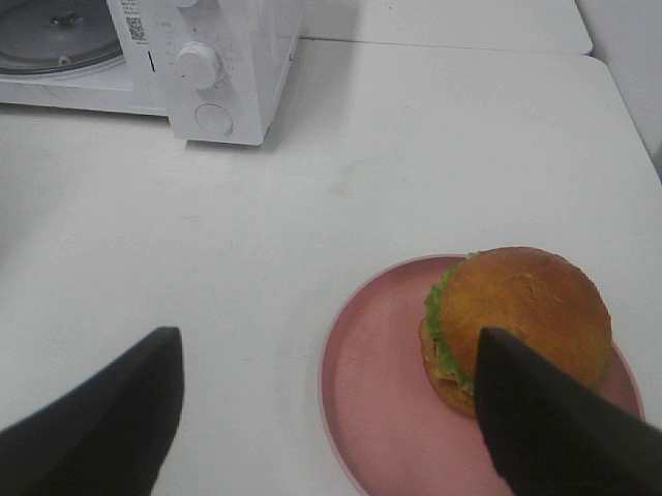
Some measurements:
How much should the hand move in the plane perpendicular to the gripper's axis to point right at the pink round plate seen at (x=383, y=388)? 3.9 centimetres to the right and 15.7 centimetres down
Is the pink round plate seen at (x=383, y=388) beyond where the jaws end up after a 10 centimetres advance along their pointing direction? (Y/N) Y
